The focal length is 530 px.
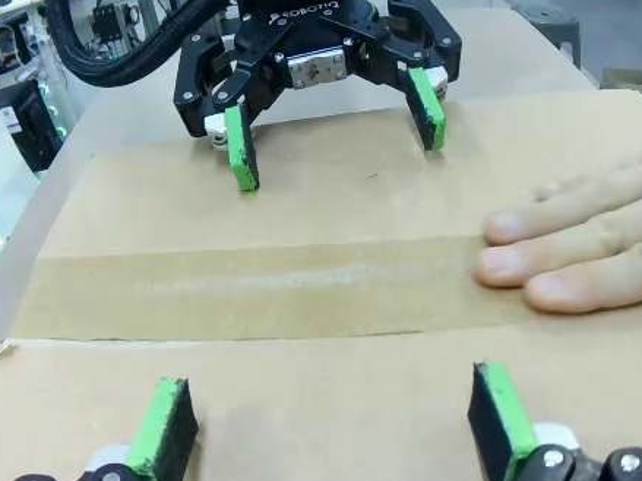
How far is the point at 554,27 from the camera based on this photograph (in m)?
1.73

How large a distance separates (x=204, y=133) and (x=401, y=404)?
0.582ft

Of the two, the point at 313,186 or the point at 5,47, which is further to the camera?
the point at 5,47

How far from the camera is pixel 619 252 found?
6.93 inches

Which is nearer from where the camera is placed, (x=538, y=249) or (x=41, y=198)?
(x=538, y=249)

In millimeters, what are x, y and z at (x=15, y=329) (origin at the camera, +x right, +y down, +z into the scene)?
(-127, 38, 193)

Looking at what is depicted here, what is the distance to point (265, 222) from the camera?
231mm

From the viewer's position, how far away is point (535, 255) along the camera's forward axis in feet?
0.61

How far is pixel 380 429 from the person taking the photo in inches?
5.51

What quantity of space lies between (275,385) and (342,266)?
5.9 centimetres

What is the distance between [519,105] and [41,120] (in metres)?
2.12

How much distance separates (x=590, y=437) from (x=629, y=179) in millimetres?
110

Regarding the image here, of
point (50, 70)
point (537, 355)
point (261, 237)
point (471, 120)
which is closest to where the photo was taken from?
point (537, 355)

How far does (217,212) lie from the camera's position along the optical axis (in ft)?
0.78

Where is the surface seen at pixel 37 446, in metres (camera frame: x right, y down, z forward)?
(-0.089, 0.066, 0.142)

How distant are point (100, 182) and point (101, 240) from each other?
0.172ft

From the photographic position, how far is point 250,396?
0.16 meters

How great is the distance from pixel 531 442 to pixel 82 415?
0.429 feet

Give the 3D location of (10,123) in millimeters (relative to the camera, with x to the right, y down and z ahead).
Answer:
(-1173, -441, 1734)

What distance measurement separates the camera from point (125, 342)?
0.19 metres

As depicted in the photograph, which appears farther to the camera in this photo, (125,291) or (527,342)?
(125,291)

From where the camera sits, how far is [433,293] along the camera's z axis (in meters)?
0.19

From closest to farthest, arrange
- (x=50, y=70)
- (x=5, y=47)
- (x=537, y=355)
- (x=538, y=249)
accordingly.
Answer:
(x=537, y=355) → (x=538, y=249) → (x=50, y=70) → (x=5, y=47)
